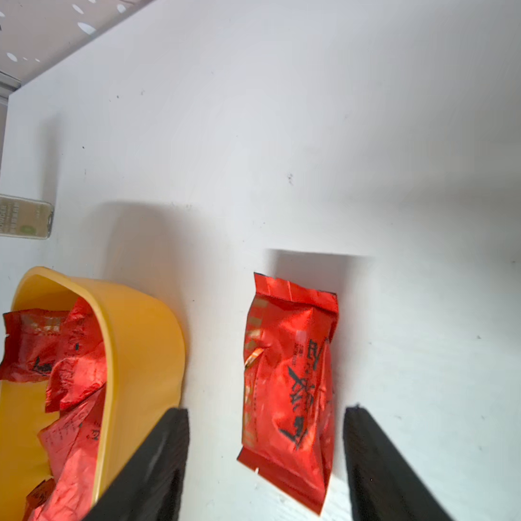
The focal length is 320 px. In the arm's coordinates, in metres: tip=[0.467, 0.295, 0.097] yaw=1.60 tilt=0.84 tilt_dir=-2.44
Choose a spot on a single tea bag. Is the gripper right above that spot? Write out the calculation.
Single tea bag: pixel (289, 388)
Where the gripper would land: (358, 372)
Error right in the image: about -0.029 m
Error up in the image: about -0.008 m
Image right, in the arm's axes = (cos(yaw), sin(yaw)) = (cos(1.60), sin(1.60)) = (-0.029, 1.000)
Image up, in the arm's axes = (-sin(yaw), cos(yaw)) = (-1.000, -0.029)
Move = error right * image right + error up * image up = -0.029 * (-0.029, 1.000) + (-0.008) * (-1.000, -0.029) = (0.009, -0.029) m
Goal = tip + move = (0.467, 0.295) + (0.009, -0.029) = (0.476, 0.266) m
Distance to move = sqrt(0.009^2 + (-0.029)^2) = 0.030 m
Lined up (within 0.02 m)? 0.030 >= 0.02, so no
